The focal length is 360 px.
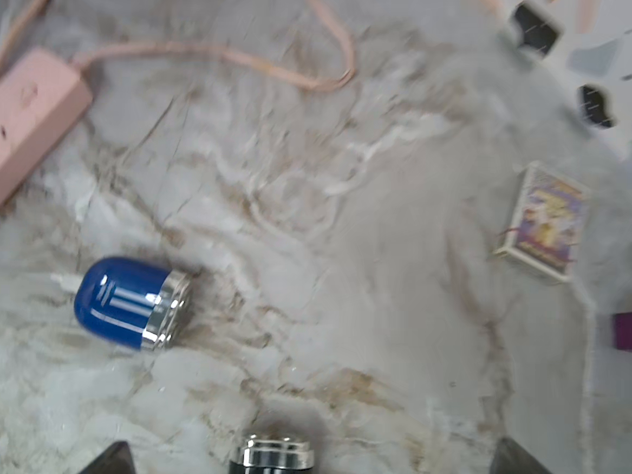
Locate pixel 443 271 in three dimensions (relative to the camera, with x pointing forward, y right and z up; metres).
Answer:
(0.315, 0.110, -0.028)

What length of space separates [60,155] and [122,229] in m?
0.08

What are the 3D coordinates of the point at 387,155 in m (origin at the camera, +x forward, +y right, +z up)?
(0.335, 0.065, 0.068)

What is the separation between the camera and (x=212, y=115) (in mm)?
320

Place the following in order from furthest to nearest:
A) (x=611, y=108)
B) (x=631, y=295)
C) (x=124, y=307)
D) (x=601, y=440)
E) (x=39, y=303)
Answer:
(x=611, y=108)
(x=631, y=295)
(x=601, y=440)
(x=39, y=303)
(x=124, y=307)

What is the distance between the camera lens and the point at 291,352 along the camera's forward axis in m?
0.28

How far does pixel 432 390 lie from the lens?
28.7 cm

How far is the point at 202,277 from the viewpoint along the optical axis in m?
0.28

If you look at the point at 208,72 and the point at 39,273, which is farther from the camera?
the point at 208,72

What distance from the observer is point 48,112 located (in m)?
0.27

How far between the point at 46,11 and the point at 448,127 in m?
0.37

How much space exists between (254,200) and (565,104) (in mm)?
345

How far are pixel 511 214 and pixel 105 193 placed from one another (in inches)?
13.83

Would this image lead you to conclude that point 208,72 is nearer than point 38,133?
No

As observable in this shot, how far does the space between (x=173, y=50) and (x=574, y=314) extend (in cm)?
41.9

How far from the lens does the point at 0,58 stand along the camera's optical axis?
303 mm

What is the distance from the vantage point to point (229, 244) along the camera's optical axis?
0.963 feet

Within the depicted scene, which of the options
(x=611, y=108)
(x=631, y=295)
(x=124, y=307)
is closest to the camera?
(x=124, y=307)

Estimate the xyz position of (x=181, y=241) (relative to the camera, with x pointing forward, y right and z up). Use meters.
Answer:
(0.288, -0.107, -0.004)

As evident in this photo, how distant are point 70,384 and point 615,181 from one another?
516mm

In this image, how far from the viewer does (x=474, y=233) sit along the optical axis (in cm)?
32.8

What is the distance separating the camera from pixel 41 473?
236 mm
